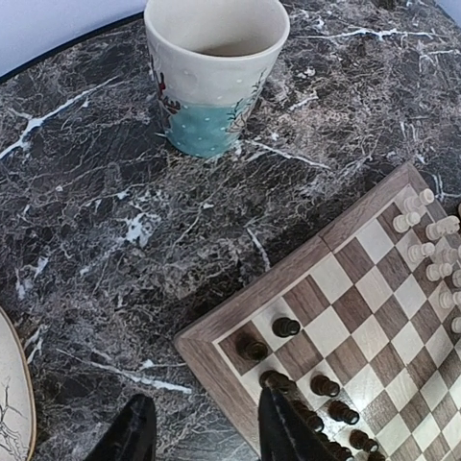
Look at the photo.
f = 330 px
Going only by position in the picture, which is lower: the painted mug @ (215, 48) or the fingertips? The fingertips
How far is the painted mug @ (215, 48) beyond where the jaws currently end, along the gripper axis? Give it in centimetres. 21.4 cm
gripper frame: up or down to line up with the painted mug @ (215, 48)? Up
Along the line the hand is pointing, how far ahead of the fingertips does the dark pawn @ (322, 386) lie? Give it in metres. 0.085 m
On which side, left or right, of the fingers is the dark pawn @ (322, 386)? Right
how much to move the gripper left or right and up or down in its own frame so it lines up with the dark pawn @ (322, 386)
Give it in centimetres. 8.5 cm to the right, 10.1 cm down
